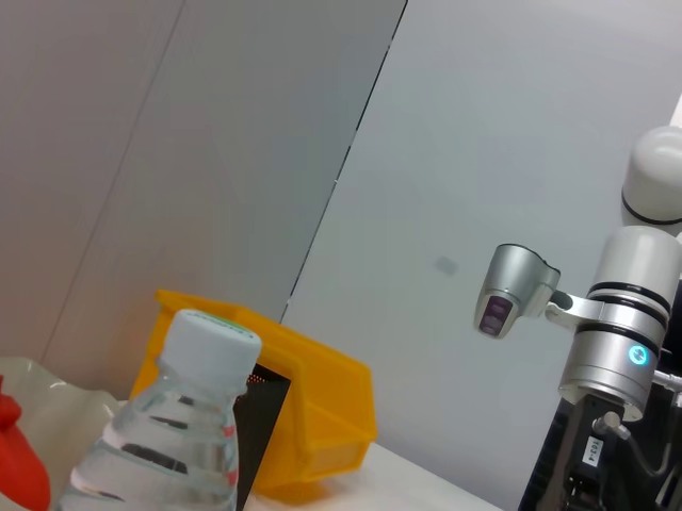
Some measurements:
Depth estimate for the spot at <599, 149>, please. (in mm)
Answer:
about 858 mm
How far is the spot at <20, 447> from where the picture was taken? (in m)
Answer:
about 0.353 m
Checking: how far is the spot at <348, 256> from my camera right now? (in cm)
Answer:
about 94.5 cm
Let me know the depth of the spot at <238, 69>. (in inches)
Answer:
about 27.1 in
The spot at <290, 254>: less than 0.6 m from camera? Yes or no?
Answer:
no
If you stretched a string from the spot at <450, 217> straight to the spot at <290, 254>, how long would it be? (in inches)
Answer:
about 9.1 in
